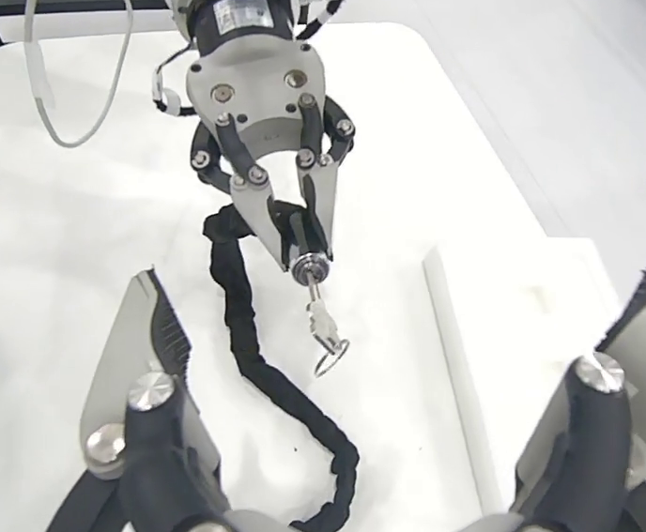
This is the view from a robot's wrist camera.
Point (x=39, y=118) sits 52.6 cm from the camera.
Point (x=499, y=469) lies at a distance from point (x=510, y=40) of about 200.8 cm.
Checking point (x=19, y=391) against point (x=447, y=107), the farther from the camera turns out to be point (x=447, y=107).
